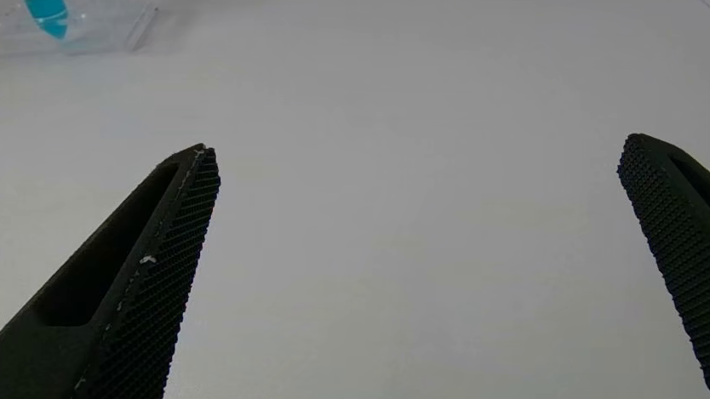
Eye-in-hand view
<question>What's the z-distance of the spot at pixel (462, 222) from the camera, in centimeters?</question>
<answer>30.9 cm</answer>
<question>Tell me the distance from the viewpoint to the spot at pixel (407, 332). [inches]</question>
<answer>10.4 in</answer>
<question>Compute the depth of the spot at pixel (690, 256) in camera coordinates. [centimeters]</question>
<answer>9.4 cm</answer>
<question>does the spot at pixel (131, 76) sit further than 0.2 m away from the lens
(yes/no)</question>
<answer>Yes</answer>
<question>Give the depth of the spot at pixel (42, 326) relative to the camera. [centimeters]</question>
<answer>7.8 cm</answer>
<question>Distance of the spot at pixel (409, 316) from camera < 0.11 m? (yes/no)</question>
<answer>No</answer>
